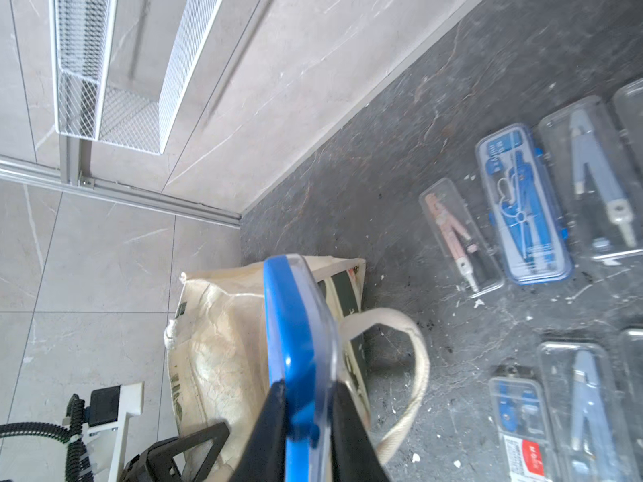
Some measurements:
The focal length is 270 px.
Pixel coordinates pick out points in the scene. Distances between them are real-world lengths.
| distance from the point at column 35, row 273 to the point at column 58, row 85 | 397 millimetres |
| estimated depth of the point at column 543, row 181 | 282 millimetres |
| the point at column 213, row 370 depth estimate | 308 millimetres |
| the point at column 35, row 273/the point at column 58, row 85 farther from lens | the point at column 35, row 273 |
